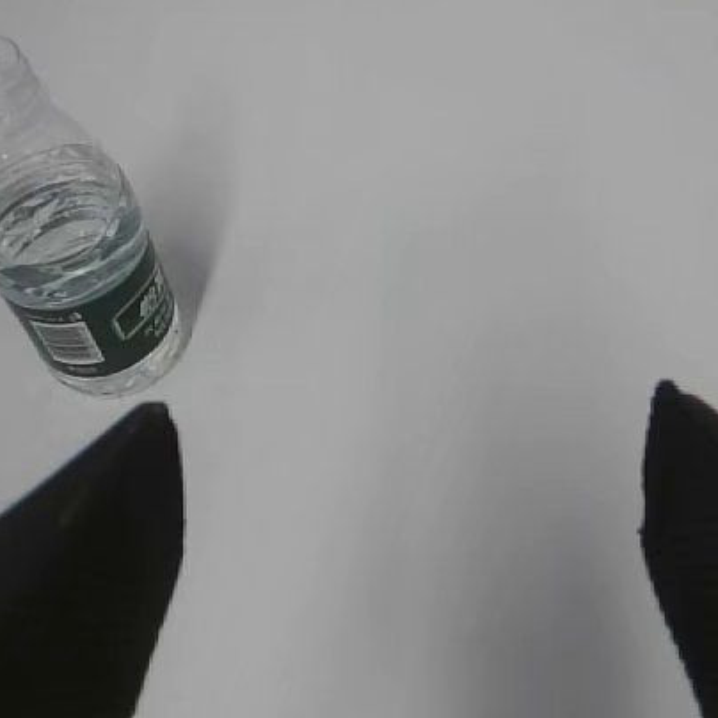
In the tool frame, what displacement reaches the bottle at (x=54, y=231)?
left: 125 millimetres; down: 47 millimetres; forward: 192 millimetres
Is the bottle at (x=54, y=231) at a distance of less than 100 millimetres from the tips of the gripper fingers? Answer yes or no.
no
